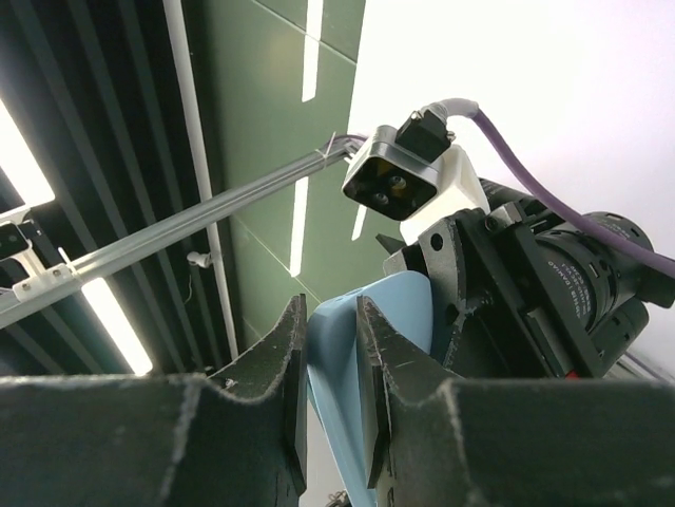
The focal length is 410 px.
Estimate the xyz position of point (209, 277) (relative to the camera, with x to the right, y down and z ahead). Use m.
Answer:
(-1.037, 0.163, 3.215)

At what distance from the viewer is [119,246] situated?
734 mm

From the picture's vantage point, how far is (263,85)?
54.39 inches

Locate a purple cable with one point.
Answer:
(515, 166)

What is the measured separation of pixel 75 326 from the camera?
2.775m

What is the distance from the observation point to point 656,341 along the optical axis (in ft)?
1.784

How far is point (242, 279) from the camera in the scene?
2.859 m

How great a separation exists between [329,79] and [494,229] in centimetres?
105.3

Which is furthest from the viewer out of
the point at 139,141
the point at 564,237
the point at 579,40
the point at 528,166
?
the point at 139,141

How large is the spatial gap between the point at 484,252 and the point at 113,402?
166mm

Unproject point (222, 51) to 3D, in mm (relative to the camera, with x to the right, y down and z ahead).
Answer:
(-430, -733, 1465)

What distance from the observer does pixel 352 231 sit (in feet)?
4.869

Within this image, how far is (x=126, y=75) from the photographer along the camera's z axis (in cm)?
167.4

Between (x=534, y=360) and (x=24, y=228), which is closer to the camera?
(x=534, y=360)

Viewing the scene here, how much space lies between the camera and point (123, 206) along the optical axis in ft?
7.423

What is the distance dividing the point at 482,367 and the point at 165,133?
82.87 inches

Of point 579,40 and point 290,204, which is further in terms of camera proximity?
point 290,204

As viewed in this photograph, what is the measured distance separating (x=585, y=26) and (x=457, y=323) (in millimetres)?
482
